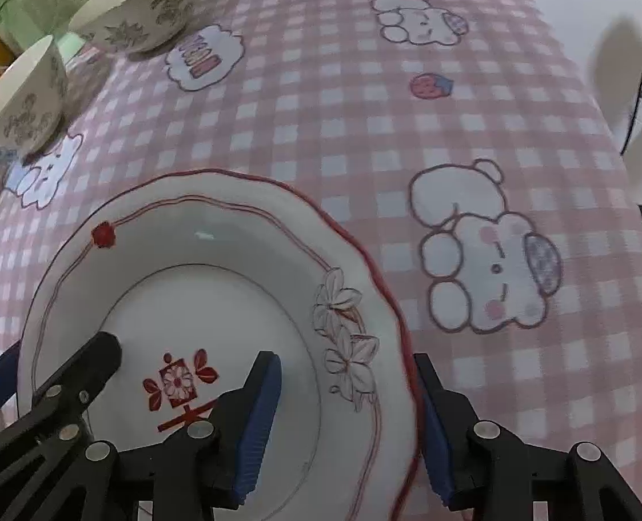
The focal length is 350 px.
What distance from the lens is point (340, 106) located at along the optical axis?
0.174 meters

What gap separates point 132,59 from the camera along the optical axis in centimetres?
24.6

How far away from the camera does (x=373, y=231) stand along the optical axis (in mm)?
145

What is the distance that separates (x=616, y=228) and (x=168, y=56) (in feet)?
1.053

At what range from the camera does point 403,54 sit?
0.184 meters

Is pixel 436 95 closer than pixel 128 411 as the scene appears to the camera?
No

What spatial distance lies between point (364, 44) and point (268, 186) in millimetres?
140

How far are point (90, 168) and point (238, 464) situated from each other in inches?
8.69

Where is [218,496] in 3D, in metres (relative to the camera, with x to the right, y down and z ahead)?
(-0.022, 0.048, 0.059)

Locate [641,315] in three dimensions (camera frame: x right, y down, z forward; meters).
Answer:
(0.145, 0.023, 0.109)

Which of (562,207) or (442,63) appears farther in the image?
(442,63)

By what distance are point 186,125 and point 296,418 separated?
17.3cm

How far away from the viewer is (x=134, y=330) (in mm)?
138

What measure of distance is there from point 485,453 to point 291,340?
8.0 cm

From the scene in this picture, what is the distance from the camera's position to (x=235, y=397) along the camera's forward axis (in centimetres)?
8.8

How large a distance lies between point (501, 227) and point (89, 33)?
0.294m

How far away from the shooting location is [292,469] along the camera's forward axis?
4.39 inches

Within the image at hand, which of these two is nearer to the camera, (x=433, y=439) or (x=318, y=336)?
(x=433, y=439)

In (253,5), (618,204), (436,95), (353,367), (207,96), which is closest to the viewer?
(353,367)

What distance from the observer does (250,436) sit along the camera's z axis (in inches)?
3.04

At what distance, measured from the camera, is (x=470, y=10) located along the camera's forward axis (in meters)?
0.196

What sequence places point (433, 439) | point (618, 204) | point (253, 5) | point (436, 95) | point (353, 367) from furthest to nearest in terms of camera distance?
point (253, 5) → point (436, 95) → point (618, 204) → point (353, 367) → point (433, 439)

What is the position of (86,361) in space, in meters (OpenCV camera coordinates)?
(-0.092, 0.038, 0.110)
